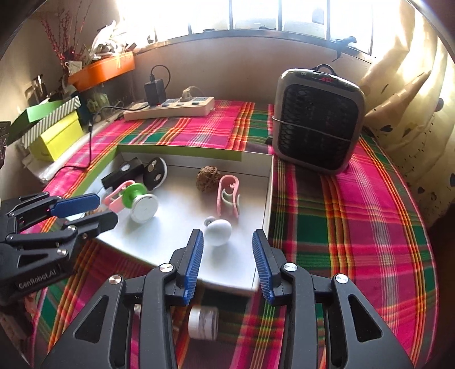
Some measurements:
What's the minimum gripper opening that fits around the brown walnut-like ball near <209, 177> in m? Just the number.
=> 0.024
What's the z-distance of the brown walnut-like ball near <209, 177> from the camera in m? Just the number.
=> 0.188
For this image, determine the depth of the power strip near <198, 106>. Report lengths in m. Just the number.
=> 0.355
